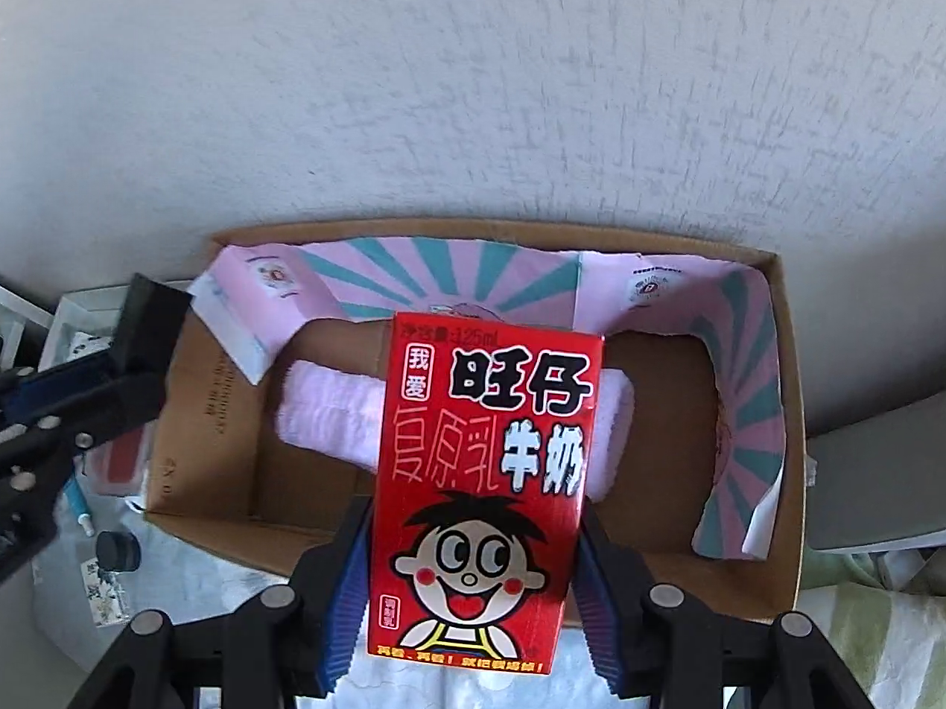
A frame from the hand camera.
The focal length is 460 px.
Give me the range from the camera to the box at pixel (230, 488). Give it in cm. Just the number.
26
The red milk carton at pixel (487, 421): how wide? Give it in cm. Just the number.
5
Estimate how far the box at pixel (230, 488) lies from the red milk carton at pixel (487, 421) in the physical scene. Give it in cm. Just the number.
23
